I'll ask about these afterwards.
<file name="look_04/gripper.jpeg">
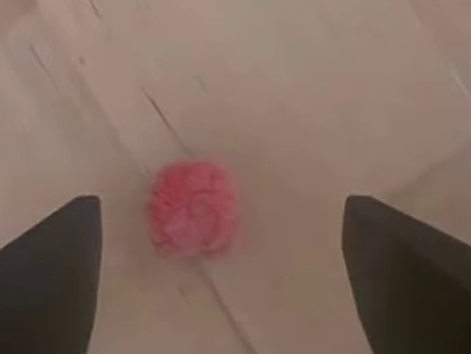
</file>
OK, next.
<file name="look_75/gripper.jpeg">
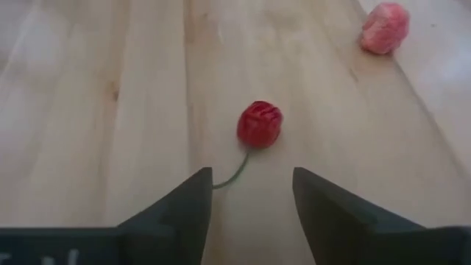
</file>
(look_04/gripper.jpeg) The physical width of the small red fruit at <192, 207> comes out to 3 centimeters.
